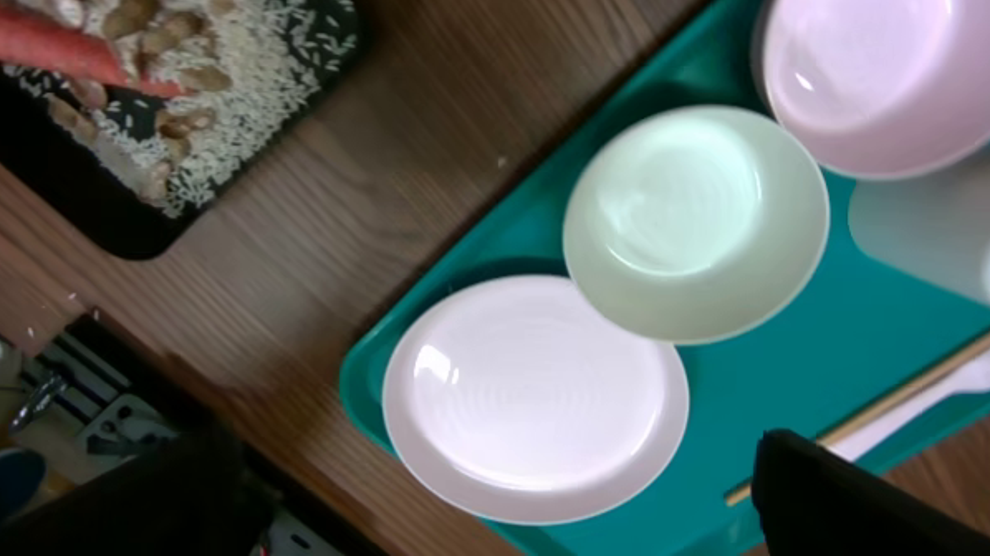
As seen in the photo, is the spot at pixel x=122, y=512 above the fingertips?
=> no
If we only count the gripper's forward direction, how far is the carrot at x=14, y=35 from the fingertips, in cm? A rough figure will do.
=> 20 centimetres
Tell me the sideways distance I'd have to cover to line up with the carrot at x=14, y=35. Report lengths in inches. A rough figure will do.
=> 9 inches to the left
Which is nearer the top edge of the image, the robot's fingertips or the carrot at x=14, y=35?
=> the carrot at x=14, y=35
